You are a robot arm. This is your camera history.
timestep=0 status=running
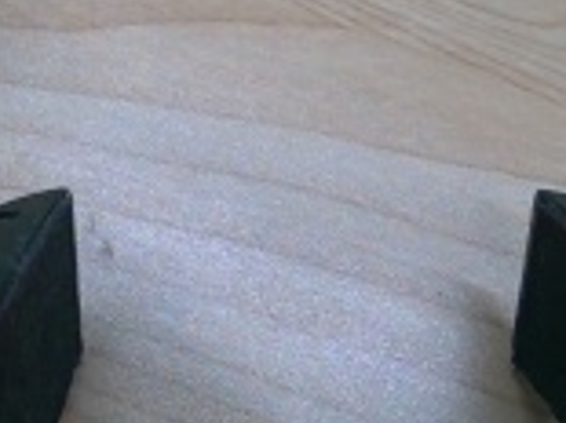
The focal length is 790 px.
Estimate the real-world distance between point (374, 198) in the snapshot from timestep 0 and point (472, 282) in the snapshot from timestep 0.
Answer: 1.8 cm
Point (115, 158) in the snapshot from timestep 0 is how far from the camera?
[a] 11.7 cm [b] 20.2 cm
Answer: [a]
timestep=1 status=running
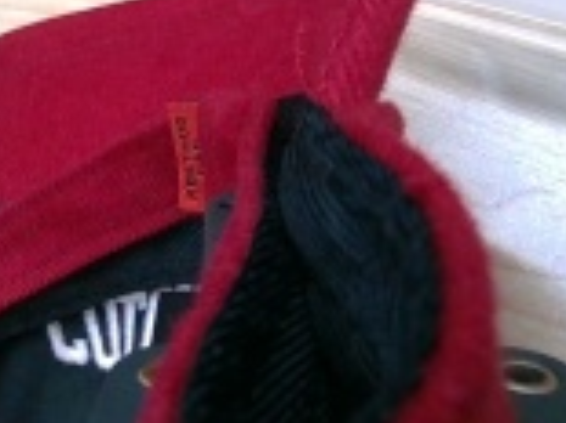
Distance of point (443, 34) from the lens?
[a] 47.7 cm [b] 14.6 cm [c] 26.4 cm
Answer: [c]
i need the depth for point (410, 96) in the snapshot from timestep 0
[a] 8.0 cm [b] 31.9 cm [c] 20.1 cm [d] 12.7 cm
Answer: [d]
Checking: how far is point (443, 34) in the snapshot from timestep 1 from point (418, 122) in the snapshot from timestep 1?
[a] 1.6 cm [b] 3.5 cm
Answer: [b]
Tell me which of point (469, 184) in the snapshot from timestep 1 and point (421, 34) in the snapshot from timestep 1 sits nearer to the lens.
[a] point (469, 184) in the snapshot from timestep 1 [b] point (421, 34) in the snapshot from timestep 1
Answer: [a]
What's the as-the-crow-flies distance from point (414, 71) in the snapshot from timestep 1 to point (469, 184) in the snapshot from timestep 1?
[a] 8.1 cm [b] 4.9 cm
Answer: [b]
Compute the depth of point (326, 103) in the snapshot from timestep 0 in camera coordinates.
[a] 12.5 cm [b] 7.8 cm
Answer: [a]
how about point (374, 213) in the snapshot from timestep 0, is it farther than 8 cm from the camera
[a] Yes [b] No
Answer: [a]
